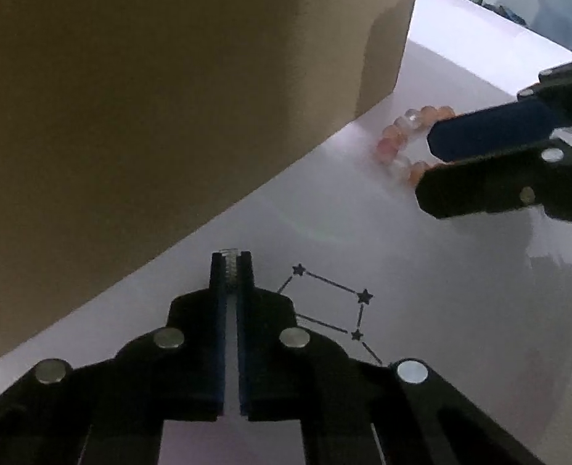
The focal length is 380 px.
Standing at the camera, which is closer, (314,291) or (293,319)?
(293,319)

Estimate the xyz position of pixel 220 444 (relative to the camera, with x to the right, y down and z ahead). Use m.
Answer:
(-0.016, 0.061, 0.095)

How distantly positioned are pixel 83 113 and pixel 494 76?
0.744 feet

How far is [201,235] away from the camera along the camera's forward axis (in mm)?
131

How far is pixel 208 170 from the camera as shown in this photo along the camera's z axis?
0.370ft

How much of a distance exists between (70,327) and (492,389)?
0.141m

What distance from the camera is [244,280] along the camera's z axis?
101 millimetres

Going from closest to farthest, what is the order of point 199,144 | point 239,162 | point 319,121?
point 199,144
point 239,162
point 319,121

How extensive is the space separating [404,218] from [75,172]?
4.42 inches

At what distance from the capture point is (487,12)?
251mm

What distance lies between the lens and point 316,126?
0.144 meters

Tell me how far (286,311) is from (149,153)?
0.052 m

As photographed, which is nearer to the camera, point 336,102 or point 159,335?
point 159,335

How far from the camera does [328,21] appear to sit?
105mm

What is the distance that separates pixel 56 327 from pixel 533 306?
0.170 metres

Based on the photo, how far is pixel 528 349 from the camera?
4.40 inches

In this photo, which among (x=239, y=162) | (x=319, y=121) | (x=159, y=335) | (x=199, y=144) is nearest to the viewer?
(x=159, y=335)

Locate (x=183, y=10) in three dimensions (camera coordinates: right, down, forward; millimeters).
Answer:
(-20, -46, 67)

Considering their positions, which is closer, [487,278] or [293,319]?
[293,319]

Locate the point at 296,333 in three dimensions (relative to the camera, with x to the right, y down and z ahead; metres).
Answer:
(0.003, 0.022, 0.080)

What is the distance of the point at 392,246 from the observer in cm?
13.3

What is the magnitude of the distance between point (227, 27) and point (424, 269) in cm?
10.1

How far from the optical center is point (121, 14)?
0.057m
